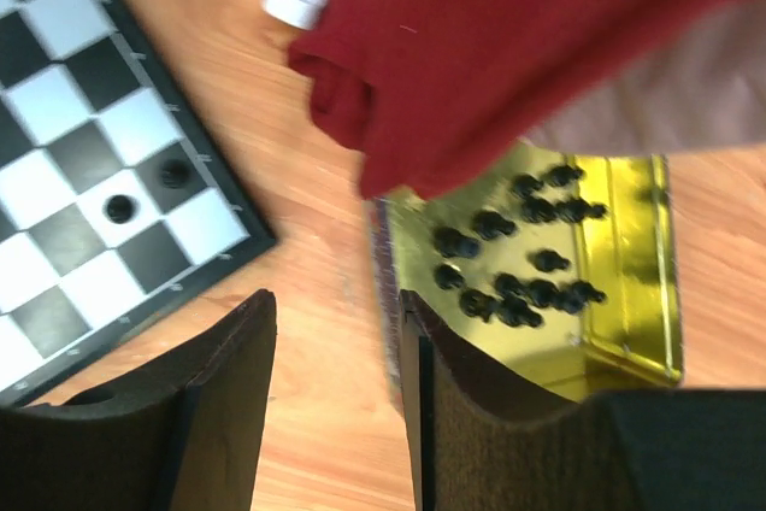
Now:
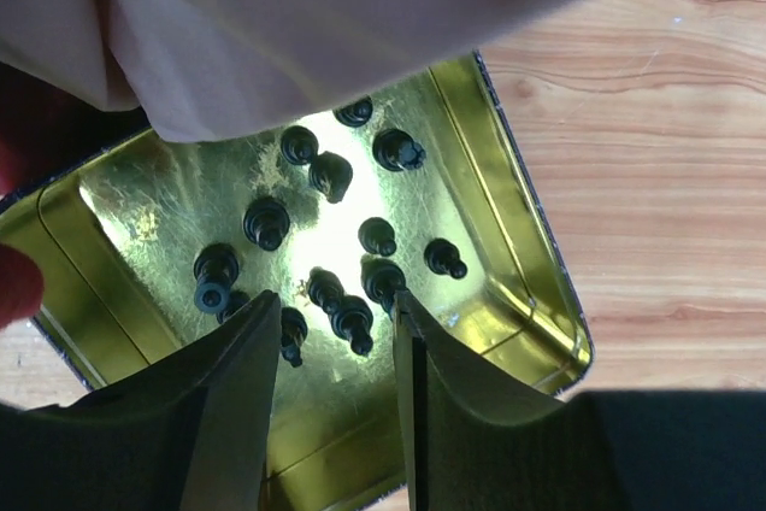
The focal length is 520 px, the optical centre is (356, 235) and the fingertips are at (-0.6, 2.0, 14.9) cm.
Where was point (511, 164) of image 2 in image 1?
[655, 248]
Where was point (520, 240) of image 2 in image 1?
[640, 305]
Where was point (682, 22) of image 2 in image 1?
[755, 199]
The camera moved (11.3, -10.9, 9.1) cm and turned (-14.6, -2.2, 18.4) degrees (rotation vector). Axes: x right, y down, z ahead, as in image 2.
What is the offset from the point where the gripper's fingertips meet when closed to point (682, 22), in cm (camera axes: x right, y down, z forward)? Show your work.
Match in image 1: (755, 199)
Lens distortion: small
Corrected for the turn = (755, 199) rotated by (14.6, 2.2, -18.4) degrees = (766, -88)
Shift in y = -88 - 22 = -110 px
Pixels from centre = -88 - 235 = -323 px
Depth = (focal length * move down - pixels from centre * move ahead) / shift = (520 * (-10.9) - (-323) * 9.1) / (-110) = (-5668 - (-2939.3)) / (-110) = -2728.7 / (-110) = 24.8 cm
Right of the camera ≈ 15.7 cm
Down from the camera ≈ -10.3 cm
Offset = (right, down, depth) - fingertips = (15.7, -10.3, 24.8) - (-0.6, 2.0, 14.9) = (16.3, -12.3, 9.9) cm
Would closing now pinch that exact spot? no
